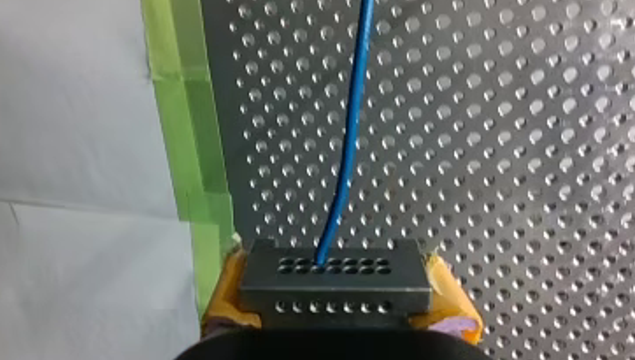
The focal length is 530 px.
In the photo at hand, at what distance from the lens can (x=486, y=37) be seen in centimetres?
35.0

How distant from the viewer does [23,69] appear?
0.461 metres

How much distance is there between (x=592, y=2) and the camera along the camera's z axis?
0.328 m

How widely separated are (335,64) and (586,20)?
6.45 inches

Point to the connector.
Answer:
(335, 278)

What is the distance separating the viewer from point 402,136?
0.381 meters

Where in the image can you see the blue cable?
[351, 122]

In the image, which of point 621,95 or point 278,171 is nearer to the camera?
point 621,95

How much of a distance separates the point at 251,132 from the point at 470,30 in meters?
0.176

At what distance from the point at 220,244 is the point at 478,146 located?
225 mm

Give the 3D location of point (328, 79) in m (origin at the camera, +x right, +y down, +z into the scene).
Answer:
(0.008, -0.072, 0.385)

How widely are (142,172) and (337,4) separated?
21.5 centimetres

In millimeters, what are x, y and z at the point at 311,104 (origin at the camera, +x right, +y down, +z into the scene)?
(-5, -56, 394)

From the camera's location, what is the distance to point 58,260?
1.675 feet

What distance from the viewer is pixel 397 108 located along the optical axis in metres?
0.377

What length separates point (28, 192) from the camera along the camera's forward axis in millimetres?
497

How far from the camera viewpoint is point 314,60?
1.262 feet

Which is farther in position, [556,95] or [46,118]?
[46,118]

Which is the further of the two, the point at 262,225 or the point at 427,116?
the point at 262,225
